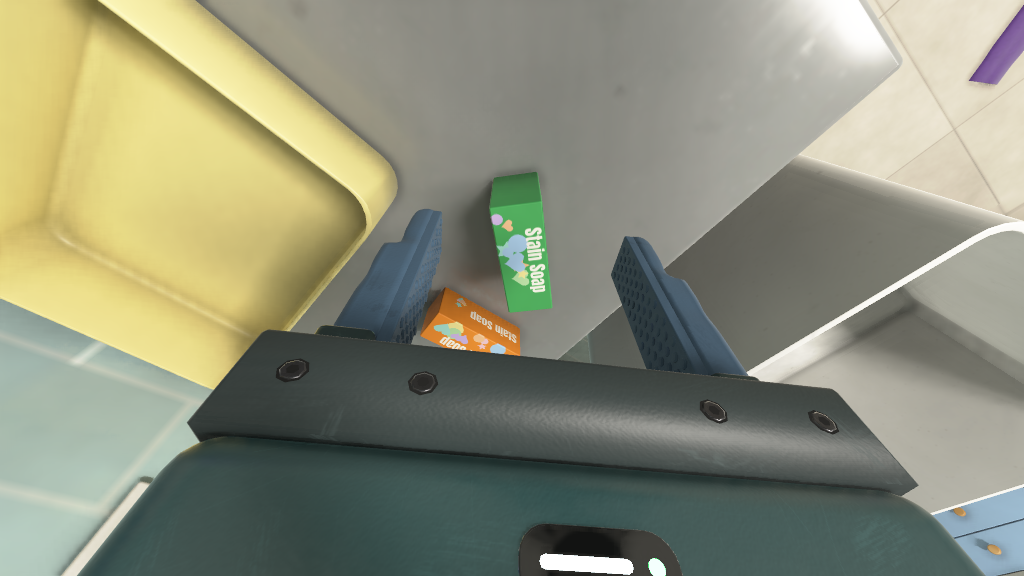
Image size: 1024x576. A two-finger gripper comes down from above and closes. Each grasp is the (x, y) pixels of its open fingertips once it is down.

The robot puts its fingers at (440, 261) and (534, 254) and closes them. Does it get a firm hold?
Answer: No

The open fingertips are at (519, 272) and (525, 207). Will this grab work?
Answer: No

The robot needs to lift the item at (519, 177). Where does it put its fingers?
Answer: [[486, 246], [558, 237]]

